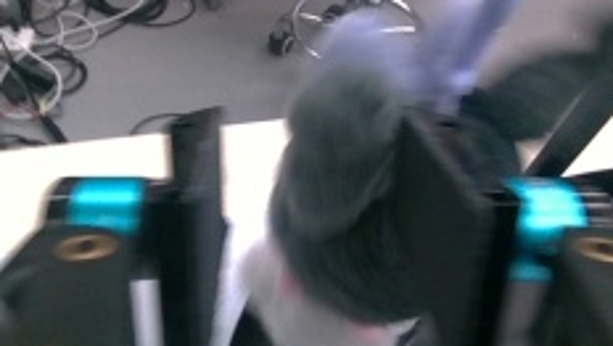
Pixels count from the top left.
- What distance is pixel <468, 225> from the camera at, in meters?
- About 0.081 meters from the camera.
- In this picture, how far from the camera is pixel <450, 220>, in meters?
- Approximately 0.086 meters.
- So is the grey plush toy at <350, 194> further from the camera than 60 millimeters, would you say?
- yes
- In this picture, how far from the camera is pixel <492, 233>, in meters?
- Maybe 0.080 meters.
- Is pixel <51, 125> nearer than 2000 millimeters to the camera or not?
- yes
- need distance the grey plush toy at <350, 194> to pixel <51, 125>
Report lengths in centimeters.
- Around 112.5 centimeters, point to point.
